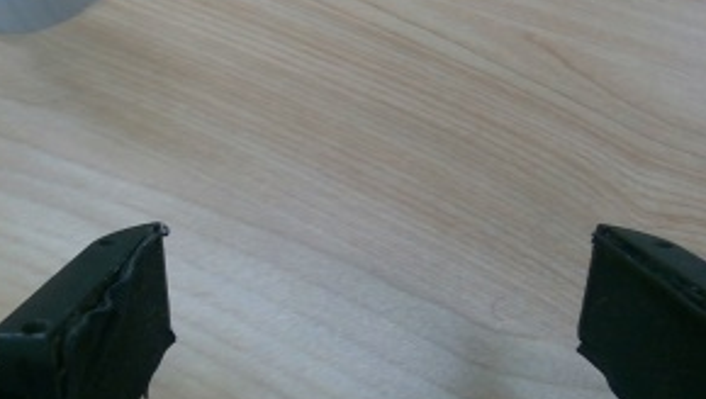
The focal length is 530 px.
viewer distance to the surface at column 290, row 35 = 17.7 centimeters
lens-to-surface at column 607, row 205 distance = 15.3 centimeters
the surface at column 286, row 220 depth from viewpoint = 14.8 centimeters
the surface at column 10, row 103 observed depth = 16.2 centimeters
